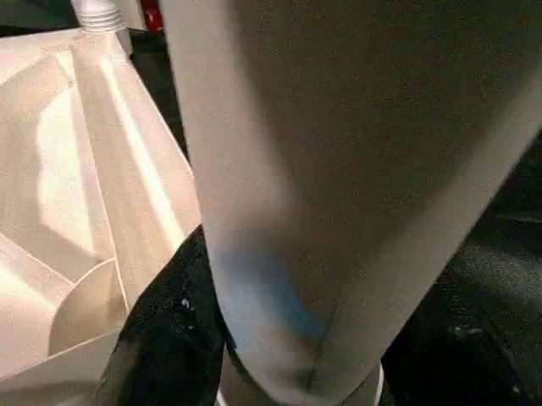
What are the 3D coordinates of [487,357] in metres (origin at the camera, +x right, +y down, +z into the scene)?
(0.038, 0.027, 0.058)

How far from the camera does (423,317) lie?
0.223 ft

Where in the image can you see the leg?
(338,170)

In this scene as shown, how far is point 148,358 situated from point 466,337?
0.189ft

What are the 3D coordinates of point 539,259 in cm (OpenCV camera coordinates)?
(14.3, 2.8, 17.5)

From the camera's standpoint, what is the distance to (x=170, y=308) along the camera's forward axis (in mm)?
66

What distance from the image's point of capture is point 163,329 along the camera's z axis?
0.206 ft

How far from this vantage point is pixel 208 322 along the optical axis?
7.3cm

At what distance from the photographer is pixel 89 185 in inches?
9.13

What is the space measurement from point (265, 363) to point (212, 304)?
19mm

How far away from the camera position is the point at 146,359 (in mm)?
58

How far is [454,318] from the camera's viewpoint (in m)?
0.064

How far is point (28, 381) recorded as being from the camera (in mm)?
132
